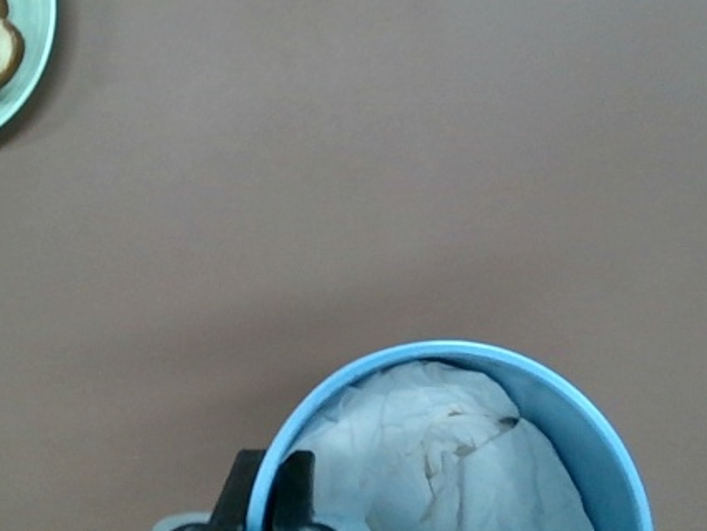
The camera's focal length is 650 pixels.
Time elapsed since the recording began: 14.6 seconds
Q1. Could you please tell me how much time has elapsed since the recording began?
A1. 14.6 seconds

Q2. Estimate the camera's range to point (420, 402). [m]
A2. Along the camera's viewing axis, point (420, 402) is 0.156m out.

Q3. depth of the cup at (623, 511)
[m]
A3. Along the camera's viewing axis, the cup at (623, 511) is 0.140m out.

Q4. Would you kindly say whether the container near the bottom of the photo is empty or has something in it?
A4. It has crumpled, pale, paper-like material inside it.

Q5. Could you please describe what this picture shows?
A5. It shows a plain brownish surface with a blue container holding crumpled pale material at the bottom, dark gripper fingers at its left edge, and part of a light green dish holding a brown-edged item in the top left corner.

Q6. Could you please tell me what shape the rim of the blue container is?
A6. Round, like a circle

